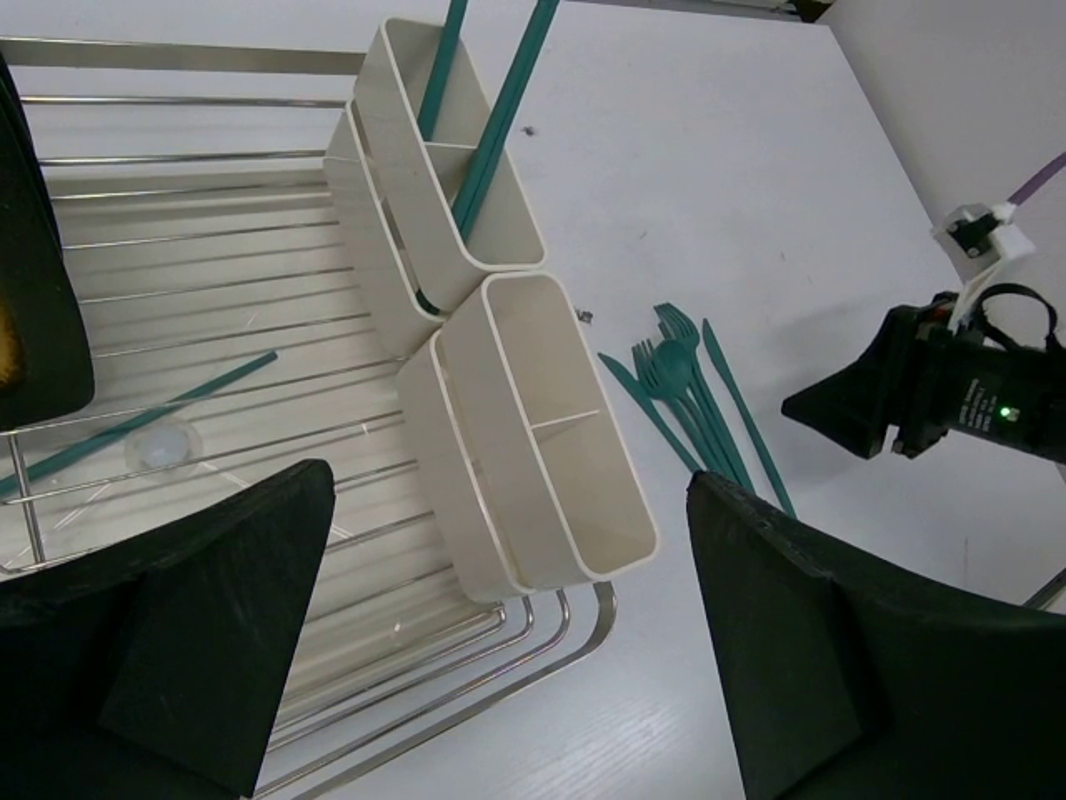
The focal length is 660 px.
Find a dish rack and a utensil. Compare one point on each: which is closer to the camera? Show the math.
Dish rack: at (184, 150), depth ≈ 41.0 cm
Utensil: at (623, 375), depth ≈ 50.8 cm
Depths: 41.0 < 50.8
Answer: dish rack
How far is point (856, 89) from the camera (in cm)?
81.3
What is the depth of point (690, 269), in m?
0.579
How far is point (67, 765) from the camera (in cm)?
7.0
